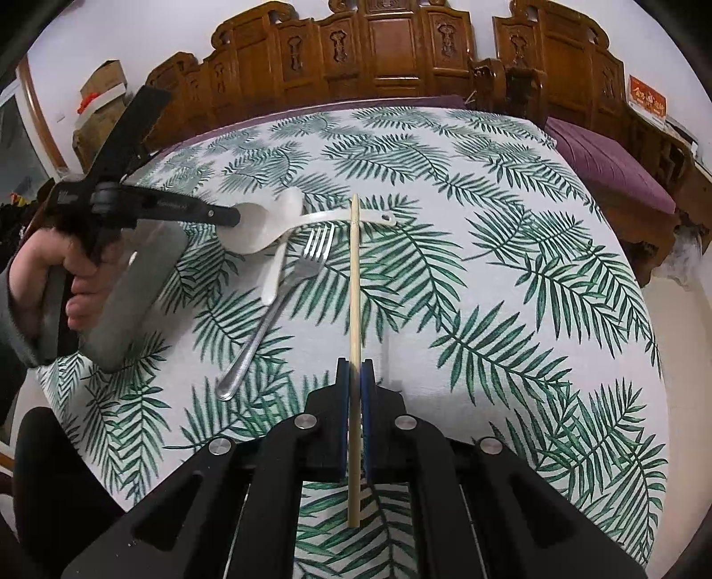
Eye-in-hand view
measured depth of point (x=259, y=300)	232 mm
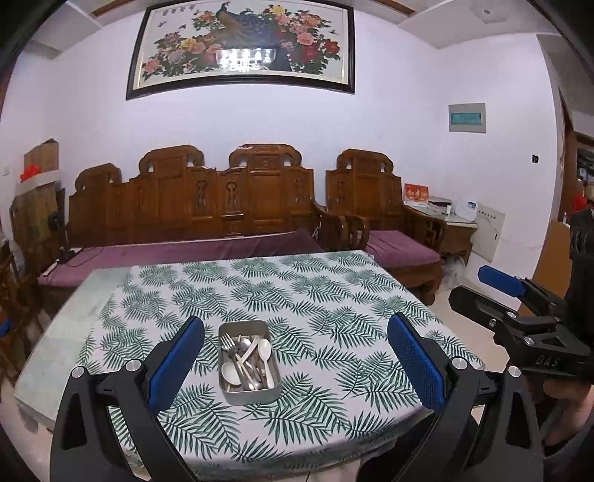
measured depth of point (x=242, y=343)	519 mm
